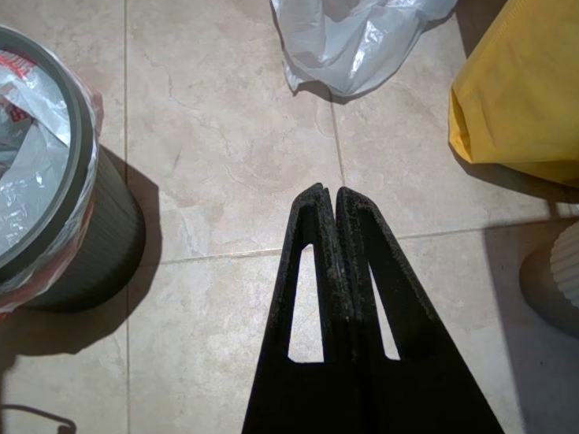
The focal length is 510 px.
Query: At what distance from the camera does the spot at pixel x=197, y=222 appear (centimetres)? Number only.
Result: 69.8
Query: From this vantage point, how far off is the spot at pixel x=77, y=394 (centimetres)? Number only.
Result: 63.3
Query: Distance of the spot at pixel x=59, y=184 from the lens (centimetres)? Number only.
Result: 43.1
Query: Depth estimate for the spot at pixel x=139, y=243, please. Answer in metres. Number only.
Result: 0.660
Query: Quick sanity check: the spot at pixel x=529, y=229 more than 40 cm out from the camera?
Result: Yes.
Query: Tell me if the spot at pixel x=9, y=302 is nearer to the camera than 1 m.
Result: Yes.
